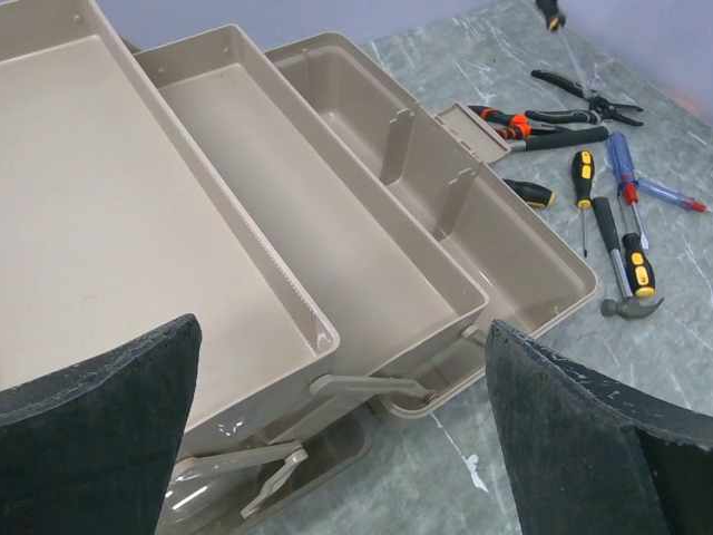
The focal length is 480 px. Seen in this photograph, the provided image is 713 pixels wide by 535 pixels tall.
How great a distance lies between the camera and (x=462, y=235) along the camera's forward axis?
1.724 feet

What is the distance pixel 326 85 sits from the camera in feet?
2.008

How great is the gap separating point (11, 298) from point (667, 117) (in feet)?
2.657

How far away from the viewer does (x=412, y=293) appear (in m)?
0.361

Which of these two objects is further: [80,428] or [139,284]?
[139,284]

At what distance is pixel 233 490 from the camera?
0.397 m

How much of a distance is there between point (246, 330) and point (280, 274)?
3.7 centimetres

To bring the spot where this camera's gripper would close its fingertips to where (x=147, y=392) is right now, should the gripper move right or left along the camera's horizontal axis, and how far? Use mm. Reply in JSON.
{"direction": "left", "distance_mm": 44}

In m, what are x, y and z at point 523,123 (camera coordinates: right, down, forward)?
(0.225, -0.195, 0.647)

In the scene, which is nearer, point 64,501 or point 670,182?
point 64,501

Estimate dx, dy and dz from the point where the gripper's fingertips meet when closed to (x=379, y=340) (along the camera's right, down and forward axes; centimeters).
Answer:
(2.0, 3.3, 18.9)

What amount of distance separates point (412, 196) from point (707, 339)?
0.350m

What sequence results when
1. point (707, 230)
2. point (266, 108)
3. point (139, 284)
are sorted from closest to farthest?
point (139, 284) → point (266, 108) → point (707, 230)

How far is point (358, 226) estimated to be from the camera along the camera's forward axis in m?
0.394

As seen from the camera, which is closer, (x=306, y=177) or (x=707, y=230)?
(x=306, y=177)

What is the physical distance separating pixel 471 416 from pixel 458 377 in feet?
0.352

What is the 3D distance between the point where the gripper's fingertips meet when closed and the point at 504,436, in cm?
5.6

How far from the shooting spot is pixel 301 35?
68.8 cm

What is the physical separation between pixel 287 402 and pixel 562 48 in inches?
30.64

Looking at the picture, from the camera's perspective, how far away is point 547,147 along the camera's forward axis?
63.8 cm

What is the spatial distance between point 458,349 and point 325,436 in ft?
0.483

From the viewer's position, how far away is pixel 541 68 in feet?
2.439

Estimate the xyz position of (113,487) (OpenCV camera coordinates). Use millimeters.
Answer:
(-49, 45, 97)

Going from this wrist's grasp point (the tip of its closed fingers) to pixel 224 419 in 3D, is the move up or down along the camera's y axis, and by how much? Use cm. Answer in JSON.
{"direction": "down", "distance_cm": 4.9}

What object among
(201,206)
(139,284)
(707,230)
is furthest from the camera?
(707,230)

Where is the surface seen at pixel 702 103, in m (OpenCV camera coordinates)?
(0.537, -0.255, 0.733)

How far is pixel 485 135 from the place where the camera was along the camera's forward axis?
510mm
